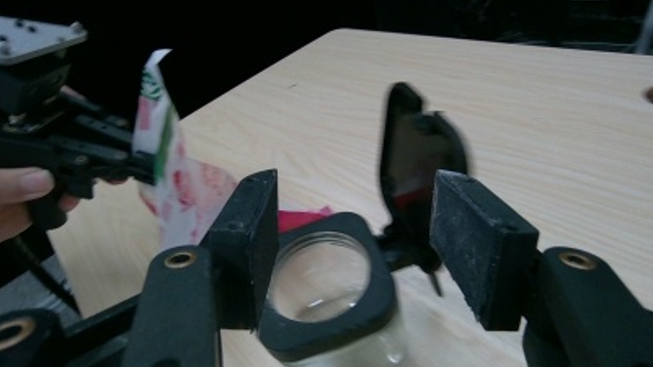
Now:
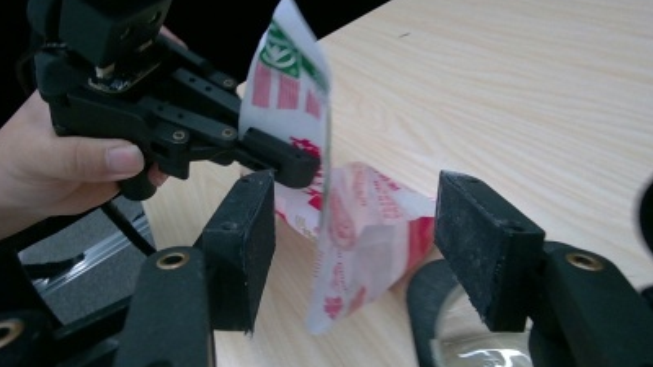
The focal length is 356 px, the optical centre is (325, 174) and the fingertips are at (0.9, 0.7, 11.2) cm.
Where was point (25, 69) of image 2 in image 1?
out of view
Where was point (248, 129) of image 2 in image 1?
[137, 151]
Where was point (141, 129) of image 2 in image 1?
[49, 157]
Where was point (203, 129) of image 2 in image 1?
[100, 154]
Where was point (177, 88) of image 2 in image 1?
[78, 129]
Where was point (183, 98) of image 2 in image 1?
[84, 135]
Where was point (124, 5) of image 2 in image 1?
[33, 71]
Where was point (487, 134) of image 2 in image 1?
[349, 157]
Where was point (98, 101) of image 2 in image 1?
[13, 138]
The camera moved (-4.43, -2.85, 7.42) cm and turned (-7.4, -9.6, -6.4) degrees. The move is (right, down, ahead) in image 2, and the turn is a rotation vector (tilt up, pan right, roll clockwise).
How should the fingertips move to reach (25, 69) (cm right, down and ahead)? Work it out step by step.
Same point in image 1: out of view, so can't triangulate
Estimated depth ≈ 19.6 cm
Right of the camera ≈ -16.7 cm
Down from the camera ≈ -5.8 cm
From the fingertips = (right, down, depth) - fingertips = (-16.7, -5.8, 19.6) - (0.9, 0.7, 11.2) = (-17.6, -6.5, 8.4) cm
Would closing now pinch that exact spot? no
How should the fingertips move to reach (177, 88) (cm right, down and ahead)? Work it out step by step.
Same point in image 1: (78, 129)
Lens distortion: small, but the parallax is too slight for a reliable depth
Estimated depth ≈ 19.0 cm
Right of the camera = (x - centre x) × depth / focal length = (177 - 325) × 19.0 / 356 = -7.9 cm
Down from the camera = (y - centre y) × depth / focal length = (88 - 174) × 19.0 / 356 = -4.6 cm
From the fingertips = (right, down, depth) - fingertips = (-7.9, -4.6, 19.0) - (0.9, 0.7, 11.2) = (-8.8, -5.3, 7.8) cm
Would closing now pinch that exact spot? no
